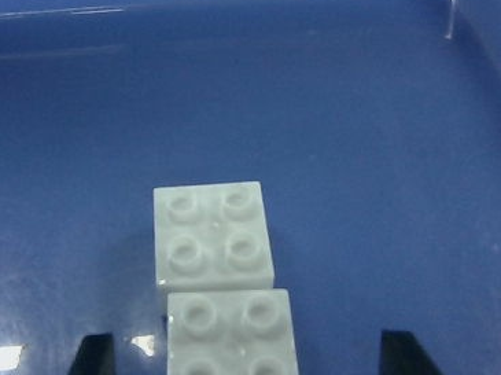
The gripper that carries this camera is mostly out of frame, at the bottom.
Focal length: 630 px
Prompt: How do I reposition the tool tip sideways and up or down so it's aimed at the tray at <395, 63>? Measure in millimeters. A rough figure will do. Count right and up as positive.
Response: [65, 77]

Prompt: please estimate depth for the block at <231, 372>
Measure in millimeters. A rough figure will do.
Response: 157

Prompt: left/right distance from the fingertips to the block at <231, 372>
Measure in millimeters. A rough figure will do. Count right as positive.
Response: -4

Prompt: Along the line the hand is pointing, how far ahead of the fingertips does the tray at <395, 63> lie? Measure in millimeters. A rough figure will do.
Response: 98

